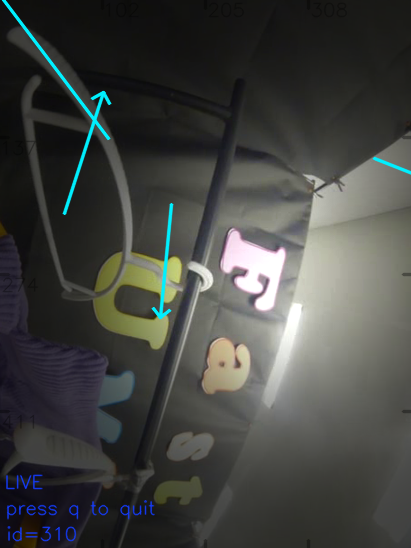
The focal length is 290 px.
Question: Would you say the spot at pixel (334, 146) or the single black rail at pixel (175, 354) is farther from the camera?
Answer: the spot at pixel (334, 146)

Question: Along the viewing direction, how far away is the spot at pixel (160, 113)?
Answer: about 89.2 cm

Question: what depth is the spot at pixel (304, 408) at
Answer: about 251.9 cm

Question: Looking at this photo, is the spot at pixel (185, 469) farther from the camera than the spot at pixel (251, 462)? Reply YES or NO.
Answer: NO

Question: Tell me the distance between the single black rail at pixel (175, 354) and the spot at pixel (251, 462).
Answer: about 355.6 cm

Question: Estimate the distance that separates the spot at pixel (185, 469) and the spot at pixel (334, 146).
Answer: about 169.8 cm

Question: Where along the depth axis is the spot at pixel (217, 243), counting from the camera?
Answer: about 111.4 cm

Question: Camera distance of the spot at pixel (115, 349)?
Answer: about 96.8 cm

